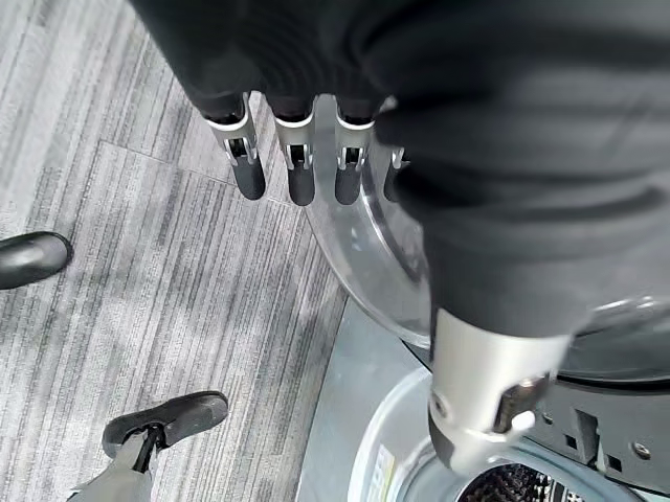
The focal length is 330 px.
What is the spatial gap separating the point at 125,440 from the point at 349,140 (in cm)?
55.1

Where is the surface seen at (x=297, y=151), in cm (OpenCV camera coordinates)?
(-2.1, -5.5, 15.1)

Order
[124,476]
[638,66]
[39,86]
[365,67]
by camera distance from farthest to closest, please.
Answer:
[39,86]
[124,476]
[365,67]
[638,66]

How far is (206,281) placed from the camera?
1.764 ft

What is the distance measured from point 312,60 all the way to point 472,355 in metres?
0.069

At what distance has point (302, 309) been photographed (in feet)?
1.989

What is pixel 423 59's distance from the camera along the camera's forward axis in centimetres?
4.9

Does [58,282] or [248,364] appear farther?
[248,364]

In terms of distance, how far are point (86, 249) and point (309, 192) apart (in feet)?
1.496

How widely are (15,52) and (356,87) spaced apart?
61.0 centimetres

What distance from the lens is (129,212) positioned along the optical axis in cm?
48.7

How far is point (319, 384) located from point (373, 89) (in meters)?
0.613

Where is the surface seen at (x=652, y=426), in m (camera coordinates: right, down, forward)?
(0.159, 0.081, 0.167)

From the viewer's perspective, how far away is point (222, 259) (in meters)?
0.545

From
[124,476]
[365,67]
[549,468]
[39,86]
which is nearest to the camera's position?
[365,67]

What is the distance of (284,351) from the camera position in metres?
0.599

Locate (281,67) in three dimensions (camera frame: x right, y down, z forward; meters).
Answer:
(-0.014, -0.044, 0.071)

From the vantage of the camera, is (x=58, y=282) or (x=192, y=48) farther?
(x=58, y=282)

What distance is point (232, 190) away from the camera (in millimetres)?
542

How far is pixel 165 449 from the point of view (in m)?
0.538

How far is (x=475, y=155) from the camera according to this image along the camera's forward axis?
0.049m

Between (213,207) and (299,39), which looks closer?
(299,39)

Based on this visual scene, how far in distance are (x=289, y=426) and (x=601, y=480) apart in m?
0.500
